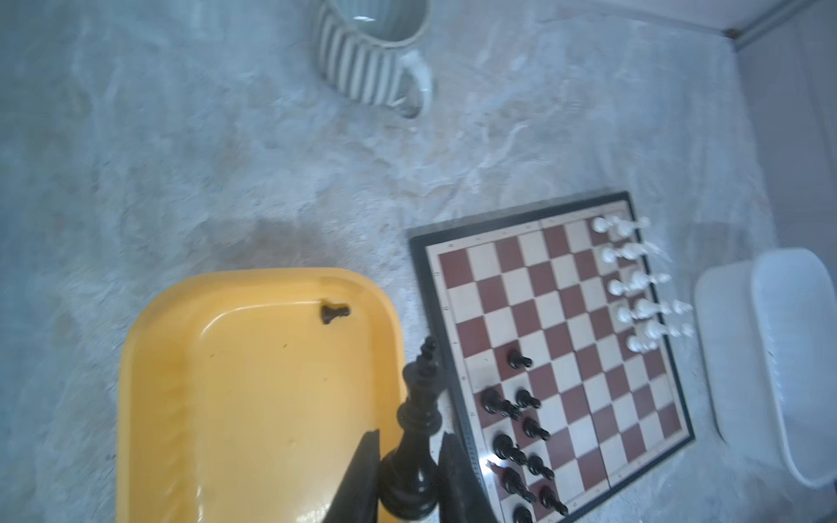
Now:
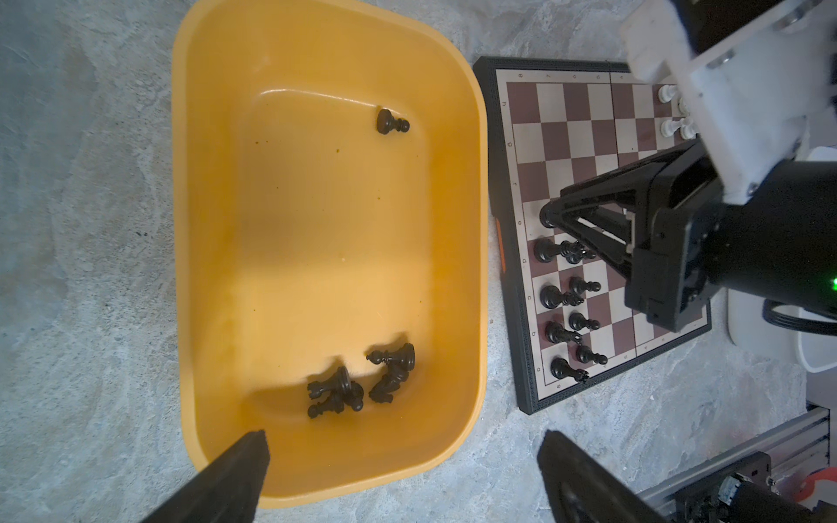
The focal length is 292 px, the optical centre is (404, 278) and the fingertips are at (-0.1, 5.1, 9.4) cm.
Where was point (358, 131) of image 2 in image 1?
[302, 326]
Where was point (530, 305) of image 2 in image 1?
[482, 458]
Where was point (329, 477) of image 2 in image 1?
out of view
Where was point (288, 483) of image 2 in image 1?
out of view
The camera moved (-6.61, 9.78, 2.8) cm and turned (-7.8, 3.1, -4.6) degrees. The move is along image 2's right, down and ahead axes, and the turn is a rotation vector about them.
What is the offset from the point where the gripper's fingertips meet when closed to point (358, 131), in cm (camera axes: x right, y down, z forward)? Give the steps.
Match in image 1: (302, 326)
Lens distortion: small, but non-square pixels can throw off triangulation
Depth by eye ≈ 21.7 cm
Right of the camera ≈ -3.4 cm
Down from the camera ≈ -10.2 cm
Offset = (right, down, depth) − fingertips = (-3.4, -10.2, 21.7) − (-0.1, 5.1, 9.4) = (-3.3, -15.3, 12.3) cm
Between the fingers? no
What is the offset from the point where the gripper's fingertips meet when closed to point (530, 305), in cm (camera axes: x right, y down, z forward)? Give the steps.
Match in image 1: (482, 458)
Lens distortion: small, but non-square pixels can throw off triangulation
Depth by eye ≈ 26.1 cm
Right of the camera = (x − centre x) × depth ÷ focal length = (530 − 404) × 26.1 ÷ 292 = 11.3 cm
Down from the camera = (y − centre y) × depth ÷ focal length = (305 − 278) × 26.1 ÷ 292 = 2.4 cm
Offset = (right, down, depth) − fingertips = (11.3, 2.4, 26.1) − (-0.1, 5.1, 9.4) = (11.4, -2.7, 16.7) cm
Between the fingers? no
